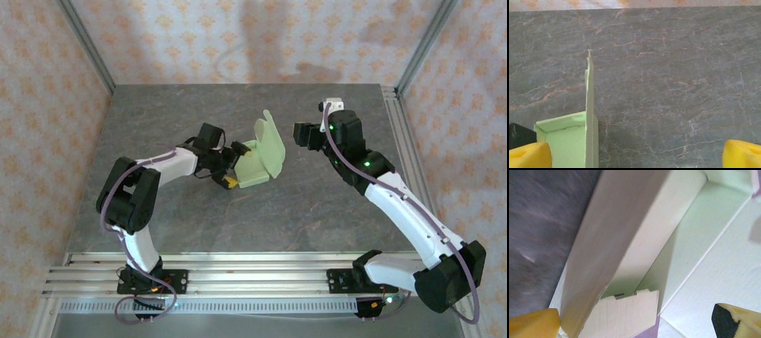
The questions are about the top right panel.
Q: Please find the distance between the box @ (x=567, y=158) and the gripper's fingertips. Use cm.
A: About 33.2 cm straight-line.
